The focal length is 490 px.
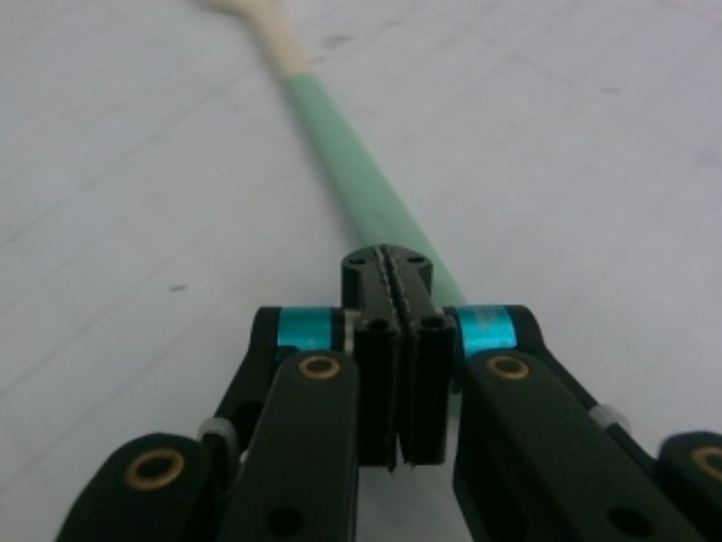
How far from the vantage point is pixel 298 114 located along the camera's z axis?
0.471 ft

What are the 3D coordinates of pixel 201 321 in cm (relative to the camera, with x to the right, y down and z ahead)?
(-3.8, 1.2, 11.5)

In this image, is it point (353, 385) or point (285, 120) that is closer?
point (353, 385)

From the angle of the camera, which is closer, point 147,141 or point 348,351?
point 348,351

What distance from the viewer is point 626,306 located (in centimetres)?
11.3

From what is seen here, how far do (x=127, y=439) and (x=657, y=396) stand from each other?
11.2cm

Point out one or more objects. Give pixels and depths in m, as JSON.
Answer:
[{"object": "spatula", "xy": [350, 170], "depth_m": 0.133}]

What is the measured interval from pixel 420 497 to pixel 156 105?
0.437ft

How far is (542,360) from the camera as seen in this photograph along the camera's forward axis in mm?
78

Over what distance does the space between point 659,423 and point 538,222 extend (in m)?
0.050

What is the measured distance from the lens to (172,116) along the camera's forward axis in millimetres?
147

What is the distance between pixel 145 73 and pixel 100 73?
1.6 centimetres

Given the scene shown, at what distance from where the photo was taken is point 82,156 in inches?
5.56

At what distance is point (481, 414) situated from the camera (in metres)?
0.066

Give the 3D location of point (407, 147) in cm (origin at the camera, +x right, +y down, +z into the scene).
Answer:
(1.2, -3.4, 13.6)

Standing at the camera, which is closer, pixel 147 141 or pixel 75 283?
pixel 75 283

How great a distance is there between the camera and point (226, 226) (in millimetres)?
127

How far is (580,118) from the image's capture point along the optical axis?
13.8cm
